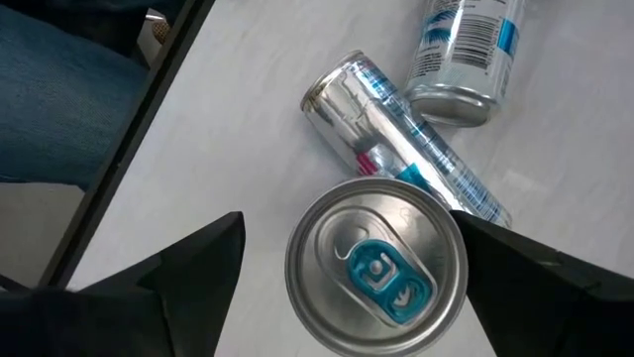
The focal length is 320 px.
Looking at the gripper, is the drink can seen at (388, 144) off to its left or its right? Going by the photo, right.
What depth would a depth sensor at the camera report for the drink can seen at (388, 144)? Roughly is fine. I'd estimate 19cm.
